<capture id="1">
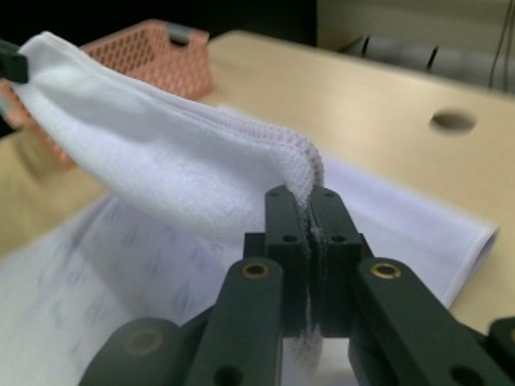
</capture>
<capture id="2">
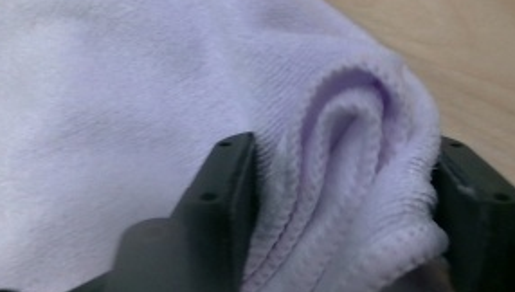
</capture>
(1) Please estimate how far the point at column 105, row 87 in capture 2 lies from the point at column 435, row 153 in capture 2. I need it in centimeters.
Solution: ~13 centimeters
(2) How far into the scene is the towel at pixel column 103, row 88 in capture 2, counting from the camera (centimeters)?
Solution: ~16 centimeters
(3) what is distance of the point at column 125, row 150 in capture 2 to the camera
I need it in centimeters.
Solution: ~14 centimeters
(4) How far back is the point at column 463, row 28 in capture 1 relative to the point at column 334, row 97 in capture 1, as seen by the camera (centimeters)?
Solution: ~79 centimeters
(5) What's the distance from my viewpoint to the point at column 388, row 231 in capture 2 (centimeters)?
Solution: ~8 centimeters
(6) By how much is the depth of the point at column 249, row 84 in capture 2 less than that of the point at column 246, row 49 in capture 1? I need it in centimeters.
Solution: 59 centimeters
